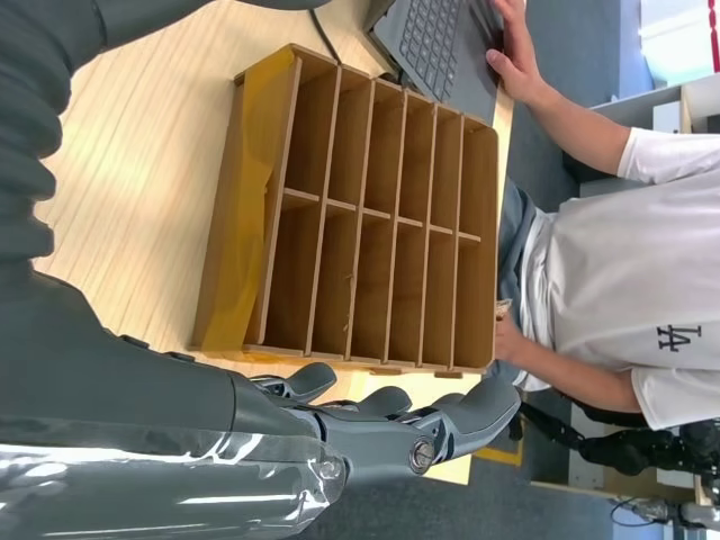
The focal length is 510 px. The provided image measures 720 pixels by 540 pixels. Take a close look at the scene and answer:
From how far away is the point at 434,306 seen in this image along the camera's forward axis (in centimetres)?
37.3

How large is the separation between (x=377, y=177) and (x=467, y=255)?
0.094 metres

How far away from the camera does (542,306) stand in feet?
2.757

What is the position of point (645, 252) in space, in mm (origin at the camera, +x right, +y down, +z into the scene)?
(438, -27, 741)

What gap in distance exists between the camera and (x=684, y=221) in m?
0.716

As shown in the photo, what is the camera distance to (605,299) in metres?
0.771

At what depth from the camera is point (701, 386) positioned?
27.03 inches

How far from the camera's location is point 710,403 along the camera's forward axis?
2.244 feet

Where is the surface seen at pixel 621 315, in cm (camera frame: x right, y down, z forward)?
(40.6, 7.1, 75.2)

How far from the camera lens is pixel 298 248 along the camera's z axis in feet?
1.107

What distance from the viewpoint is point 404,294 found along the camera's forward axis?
0.373 metres

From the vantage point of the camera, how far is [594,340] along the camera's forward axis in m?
0.774

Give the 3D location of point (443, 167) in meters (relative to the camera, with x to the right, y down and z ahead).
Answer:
(0.065, -0.080, 0.387)

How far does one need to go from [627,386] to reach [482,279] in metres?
0.531
